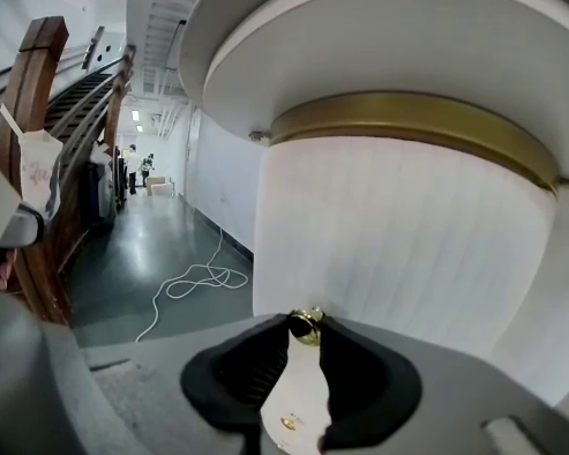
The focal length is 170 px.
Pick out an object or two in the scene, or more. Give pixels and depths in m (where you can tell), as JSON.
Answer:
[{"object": "curved white drawer", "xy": [397, 235]}, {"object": "gold knob", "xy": [306, 328], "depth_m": 0.098}]

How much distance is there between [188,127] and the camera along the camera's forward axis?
303.1 centimetres

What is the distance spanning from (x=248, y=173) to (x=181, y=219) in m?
1.540

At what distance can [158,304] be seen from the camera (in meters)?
0.816

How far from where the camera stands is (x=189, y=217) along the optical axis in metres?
2.413

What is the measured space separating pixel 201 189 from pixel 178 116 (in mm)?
3368

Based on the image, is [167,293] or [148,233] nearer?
[167,293]

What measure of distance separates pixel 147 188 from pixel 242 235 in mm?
4471

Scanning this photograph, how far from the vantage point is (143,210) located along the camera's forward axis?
2.528 metres

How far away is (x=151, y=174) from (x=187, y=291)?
527.3cm

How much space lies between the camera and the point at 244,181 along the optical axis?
1.363m

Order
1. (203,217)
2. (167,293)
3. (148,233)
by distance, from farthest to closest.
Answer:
(203,217) → (148,233) → (167,293)

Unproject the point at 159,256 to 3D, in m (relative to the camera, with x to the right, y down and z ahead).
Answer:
(-1.029, 0.234, 1.293)

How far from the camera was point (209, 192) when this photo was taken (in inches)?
81.57

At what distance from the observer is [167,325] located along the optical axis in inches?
27.72

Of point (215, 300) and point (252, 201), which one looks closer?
point (215, 300)

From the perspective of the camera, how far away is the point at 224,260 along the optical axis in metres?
1.389

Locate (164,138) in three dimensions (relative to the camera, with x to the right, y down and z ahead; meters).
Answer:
(-3.630, -2.645, 4.457)
